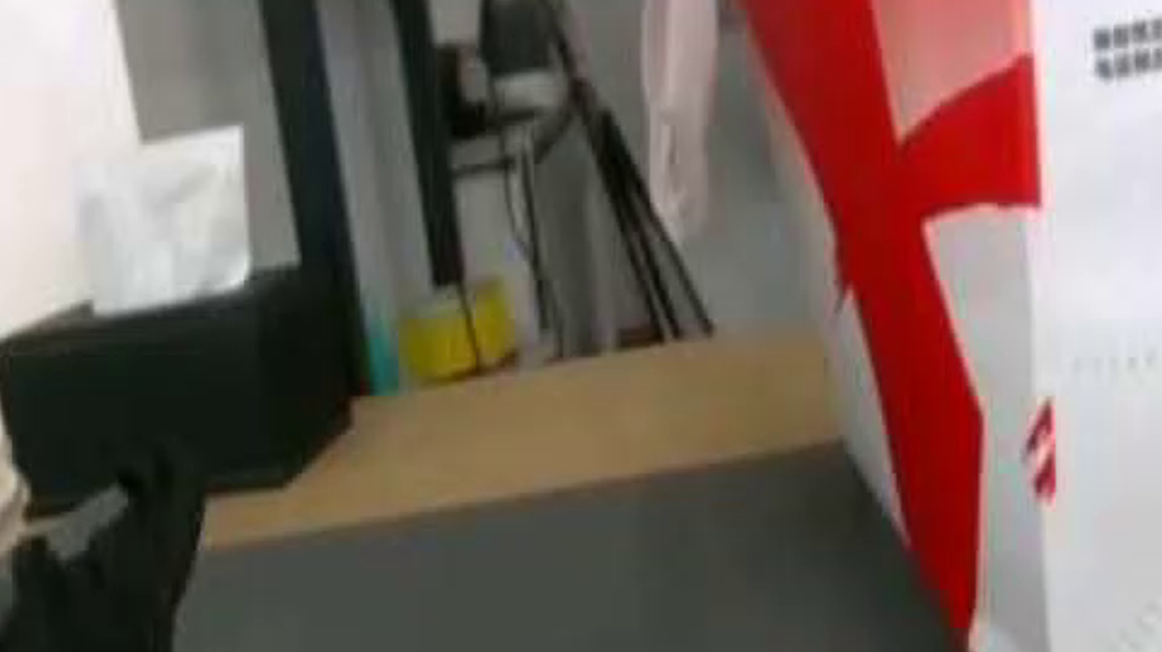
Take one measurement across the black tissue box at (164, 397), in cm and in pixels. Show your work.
Actual size ≈ 23.0 cm
Opposite edges: (6, 429), (347, 362)
Size in the image = √((347 - 6)² + (429 - 362)²) = 348 px
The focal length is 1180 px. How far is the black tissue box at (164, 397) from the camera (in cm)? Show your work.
Depth = focal length × actual size / size in the image = 1180 × 23.0 / 348 = 78.0 cm
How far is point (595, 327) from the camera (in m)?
3.303
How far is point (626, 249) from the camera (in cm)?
332.7
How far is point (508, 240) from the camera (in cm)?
211.3
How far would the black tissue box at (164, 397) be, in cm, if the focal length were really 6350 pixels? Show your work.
Depth = focal length × actual size / size in the image = 6350 × 23.0 / 348 = 419.7 cm
